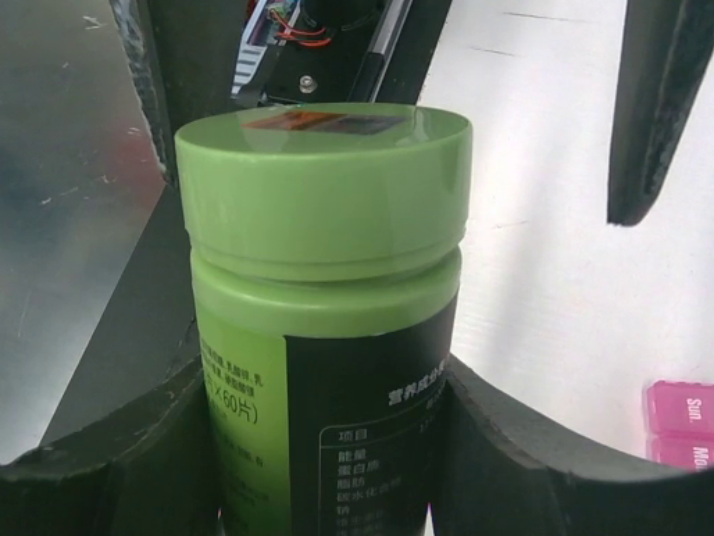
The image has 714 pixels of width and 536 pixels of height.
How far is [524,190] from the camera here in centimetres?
38.0

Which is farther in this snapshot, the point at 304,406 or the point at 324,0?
the point at 324,0

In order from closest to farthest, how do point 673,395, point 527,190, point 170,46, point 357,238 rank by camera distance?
point 357,238
point 170,46
point 673,395
point 527,190

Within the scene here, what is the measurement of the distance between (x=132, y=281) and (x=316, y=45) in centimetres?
23.6

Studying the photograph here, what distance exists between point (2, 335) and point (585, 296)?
40.3cm

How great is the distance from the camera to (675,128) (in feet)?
0.282

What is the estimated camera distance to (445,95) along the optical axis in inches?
16.51

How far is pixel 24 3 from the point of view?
519mm

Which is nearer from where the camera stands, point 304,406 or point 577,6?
point 304,406

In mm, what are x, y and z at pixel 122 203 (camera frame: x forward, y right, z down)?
(409, -180, -49)

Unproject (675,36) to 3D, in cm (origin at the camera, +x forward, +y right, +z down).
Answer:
(8.0, 4.5, -3.3)

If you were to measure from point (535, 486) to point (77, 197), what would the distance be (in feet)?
1.424

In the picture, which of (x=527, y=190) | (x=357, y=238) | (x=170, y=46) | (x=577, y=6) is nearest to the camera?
(x=357, y=238)

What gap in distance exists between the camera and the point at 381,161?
75 mm

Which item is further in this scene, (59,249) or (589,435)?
(59,249)

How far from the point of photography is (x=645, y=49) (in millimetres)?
86

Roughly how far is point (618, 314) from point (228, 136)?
0.315 meters

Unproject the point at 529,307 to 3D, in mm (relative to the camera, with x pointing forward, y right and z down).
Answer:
(346, 109, 25)

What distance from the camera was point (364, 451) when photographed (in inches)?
3.74

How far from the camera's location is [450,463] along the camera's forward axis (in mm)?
109

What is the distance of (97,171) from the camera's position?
0.424 m

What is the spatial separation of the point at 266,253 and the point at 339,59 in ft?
1.288
